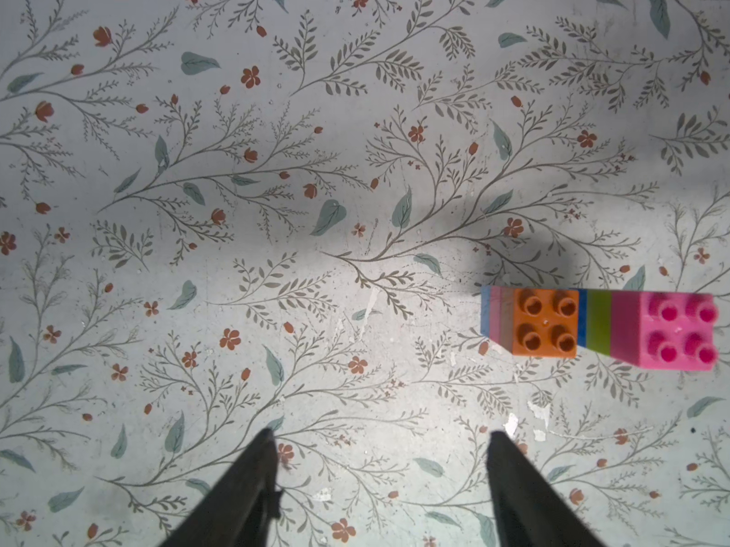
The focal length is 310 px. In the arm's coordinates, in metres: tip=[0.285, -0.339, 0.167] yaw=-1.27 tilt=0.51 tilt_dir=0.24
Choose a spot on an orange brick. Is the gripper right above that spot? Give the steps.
Orange brick: pixel (544, 308)
Spot straight below the gripper: (385, 349)
Error right in the image ≈ 0.077 m
Error up in the image ≈ 0.037 m
Image right, in the arm's axes = (cos(yaw), sin(yaw)) = (cos(-1.27), sin(-1.27)) = (0.296, -0.955)
Image up, in the arm's axes = (-sin(yaw), cos(yaw)) = (0.955, 0.296)
Move = error right × image right + error up × image up = 0.077 × (0.296, -0.955) + 0.037 × (0.955, 0.296) = (0.058, -0.063) m
Goal = tip + move = (0.285, -0.339) + (0.058, -0.063) = (0.343, -0.402) m
Distance to move = √(0.058² + (-0.063)²) = 0.086 m
Lined up (within 0.02 m)? 0.086 ≥ 0.02, so no
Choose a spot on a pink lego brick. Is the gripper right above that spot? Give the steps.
Pink lego brick: pixel (660, 323)
Spot straight below the gripper: (385, 349)
Error right in the image ≈ 0.117 m
Error up in the image ≈ 0.032 m
Image right, in the arm's axes = (cos(yaw), sin(yaw)) = (cos(-1.27), sin(-1.27)) = (0.296, -0.955)
Image up, in the arm's axes = (-sin(yaw), cos(yaw)) = (0.955, 0.296)
Move = error right × image right + error up × image up = 0.117 × (0.296, -0.955) + 0.032 × (0.955, 0.296) = (0.065, -0.102) m
Goal = tip + move = (0.285, -0.339) + (0.065, -0.102) = (0.350, -0.441) m
Distance to move = √(0.065² + (-0.102)²) = 0.121 m
Lined up (within 0.02 m)? 0.121 ≥ 0.02, so no
